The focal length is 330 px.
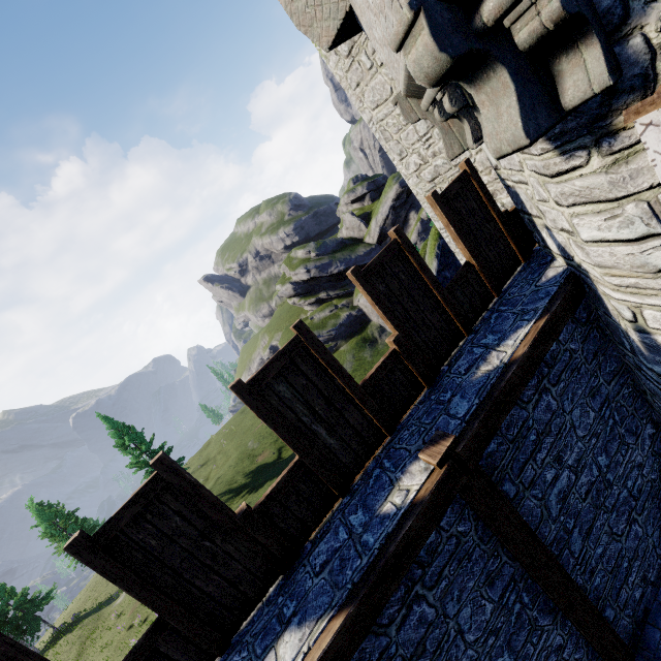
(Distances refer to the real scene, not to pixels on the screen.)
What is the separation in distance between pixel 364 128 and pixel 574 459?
90844mm

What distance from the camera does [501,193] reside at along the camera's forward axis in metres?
7.88

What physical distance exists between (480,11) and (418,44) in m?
0.45

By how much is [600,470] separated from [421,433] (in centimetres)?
305

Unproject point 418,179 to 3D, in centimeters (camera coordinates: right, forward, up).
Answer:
(246, 920, 421)

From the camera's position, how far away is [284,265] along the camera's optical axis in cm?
5494

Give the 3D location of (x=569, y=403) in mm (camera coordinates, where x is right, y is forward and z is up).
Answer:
(3380, 4672, -1029)

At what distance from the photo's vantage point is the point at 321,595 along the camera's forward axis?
333 cm

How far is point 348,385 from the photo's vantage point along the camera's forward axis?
4305 mm

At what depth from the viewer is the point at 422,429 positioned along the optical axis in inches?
167

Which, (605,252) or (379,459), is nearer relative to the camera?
(605,252)

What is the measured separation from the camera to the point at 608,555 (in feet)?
16.1

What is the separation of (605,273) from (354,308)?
48.1 m

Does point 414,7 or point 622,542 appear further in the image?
point 622,542

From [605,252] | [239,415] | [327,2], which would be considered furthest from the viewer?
[239,415]

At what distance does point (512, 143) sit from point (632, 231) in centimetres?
142

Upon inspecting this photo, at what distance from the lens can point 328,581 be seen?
3.40 meters

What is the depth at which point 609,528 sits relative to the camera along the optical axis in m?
4.96

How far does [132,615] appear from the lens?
90.0 ft

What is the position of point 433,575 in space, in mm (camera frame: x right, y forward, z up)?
(1118, 3596, -2669)

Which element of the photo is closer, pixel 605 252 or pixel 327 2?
pixel 605 252

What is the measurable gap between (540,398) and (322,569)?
136 inches

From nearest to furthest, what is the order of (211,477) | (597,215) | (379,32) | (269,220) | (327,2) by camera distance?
(597,215) → (379,32) → (327,2) → (211,477) → (269,220)
